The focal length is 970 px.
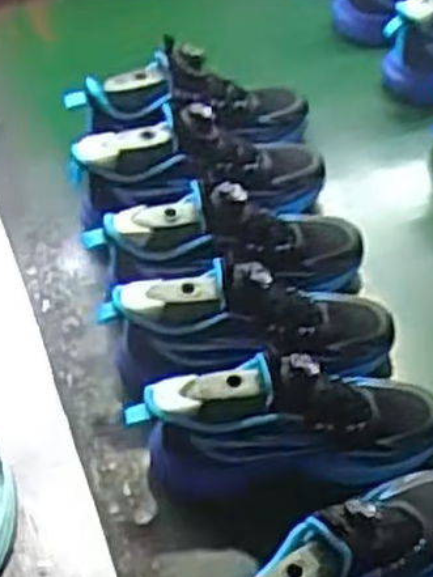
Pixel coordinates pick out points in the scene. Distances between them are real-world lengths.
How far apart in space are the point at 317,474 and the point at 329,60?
1.785ft

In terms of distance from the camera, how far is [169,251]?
866 mm

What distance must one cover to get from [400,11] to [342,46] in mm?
87

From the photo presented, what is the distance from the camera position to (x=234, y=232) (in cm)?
87.7

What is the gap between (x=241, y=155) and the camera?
96.4cm

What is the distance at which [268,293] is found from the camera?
82.9 centimetres

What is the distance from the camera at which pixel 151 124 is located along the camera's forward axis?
0.940m

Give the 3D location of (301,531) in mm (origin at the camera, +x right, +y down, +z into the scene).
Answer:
(60, 171, 673)

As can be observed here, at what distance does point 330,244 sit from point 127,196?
202 mm

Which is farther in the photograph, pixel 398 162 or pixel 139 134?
pixel 398 162

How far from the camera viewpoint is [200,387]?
76.1 cm

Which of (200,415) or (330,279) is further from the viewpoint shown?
(330,279)

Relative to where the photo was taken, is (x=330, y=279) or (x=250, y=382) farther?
(x=330, y=279)

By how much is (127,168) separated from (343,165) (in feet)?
0.899

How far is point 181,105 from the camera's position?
0.940 meters

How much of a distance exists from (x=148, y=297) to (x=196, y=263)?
0.227 ft

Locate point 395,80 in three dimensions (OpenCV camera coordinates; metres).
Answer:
(0.203, -0.235, 1.091)

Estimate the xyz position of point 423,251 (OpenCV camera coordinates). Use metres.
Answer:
(0.211, -0.037, 0.977)

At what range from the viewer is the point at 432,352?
2.961ft

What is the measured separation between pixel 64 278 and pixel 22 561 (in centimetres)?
31.1

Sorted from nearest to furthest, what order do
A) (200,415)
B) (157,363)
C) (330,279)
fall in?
1. (200,415)
2. (157,363)
3. (330,279)

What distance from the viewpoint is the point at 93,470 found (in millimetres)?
829

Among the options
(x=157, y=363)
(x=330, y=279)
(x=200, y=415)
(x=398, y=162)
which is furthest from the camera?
(x=398, y=162)
